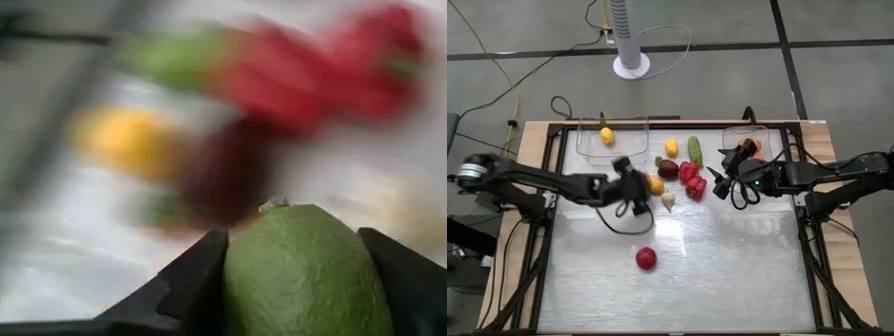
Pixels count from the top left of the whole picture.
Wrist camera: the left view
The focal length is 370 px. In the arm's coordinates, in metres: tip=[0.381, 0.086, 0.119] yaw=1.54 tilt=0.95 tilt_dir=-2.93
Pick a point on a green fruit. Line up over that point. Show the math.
Green fruit: pixel (309, 295)
Going straight down, the gripper lands at: (296, 248)
Error right in the image ~ 0.009 m
Error up in the image ~ -0.022 m
Image right, in the arm's axes = (cos(yaw), sin(yaw)) = (cos(1.54), sin(1.54)) = (0.031, 1.000)
Image up, in the arm's axes = (-sin(yaw), cos(yaw)) = (-1.000, 0.031)
Move = error right * image right + error up * image up = 0.009 * (0.031, 1.000) + (-0.022) * (-1.000, 0.031) = (0.022, 0.008) m
New position = tip + move = (0.381, 0.086) + (0.022, 0.008) = (0.403, 0.094) m
Length of the move = sqrt(0.022**2 + 0.008**2) = 0.023 m
Lined up before the move (within 0.02 m)? 0.023 >= 0.02, so no
